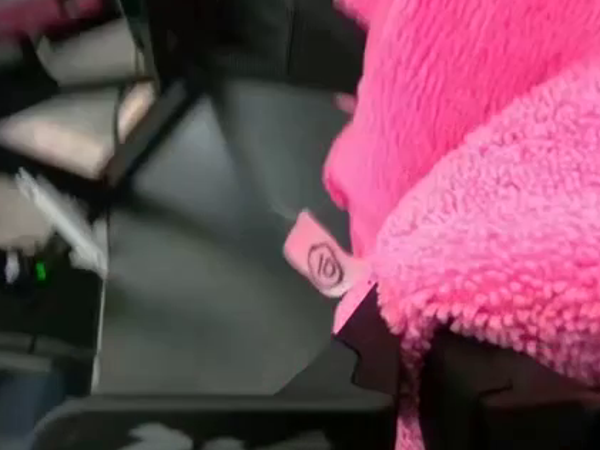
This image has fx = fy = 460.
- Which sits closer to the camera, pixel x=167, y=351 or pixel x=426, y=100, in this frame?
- pixel x=426, y=100
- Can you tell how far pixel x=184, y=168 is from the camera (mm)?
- 506 mm
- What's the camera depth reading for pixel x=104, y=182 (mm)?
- 629 mm
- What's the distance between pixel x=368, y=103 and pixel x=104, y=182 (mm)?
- 578 mm
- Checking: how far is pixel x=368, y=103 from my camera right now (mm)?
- 118 mm
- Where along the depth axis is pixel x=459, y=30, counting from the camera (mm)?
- 100 mm
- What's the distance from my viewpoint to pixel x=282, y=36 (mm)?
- 137 mm
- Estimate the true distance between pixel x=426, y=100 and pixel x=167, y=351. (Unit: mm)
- 365 mm
